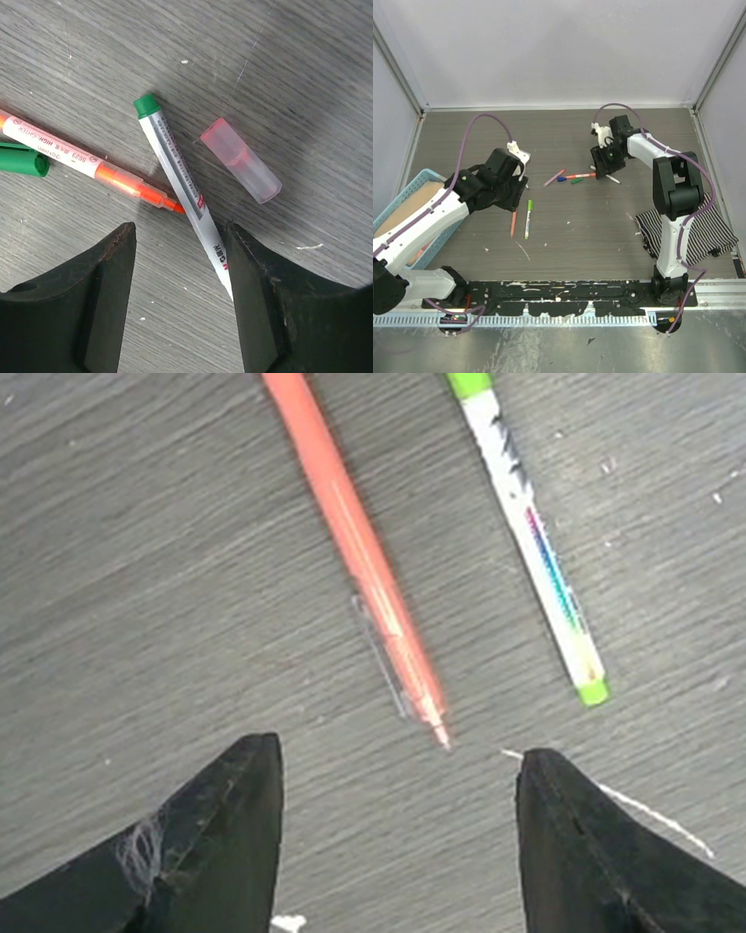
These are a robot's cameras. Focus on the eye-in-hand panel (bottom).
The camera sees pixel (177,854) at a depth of 3.8 inches.
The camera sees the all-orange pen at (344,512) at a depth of 11.1 inches.
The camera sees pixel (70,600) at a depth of 12.0 inches.
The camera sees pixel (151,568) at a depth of 11.8 inches.
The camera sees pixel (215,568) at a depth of 11.8 inches.
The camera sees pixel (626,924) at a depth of 3.1 inches.
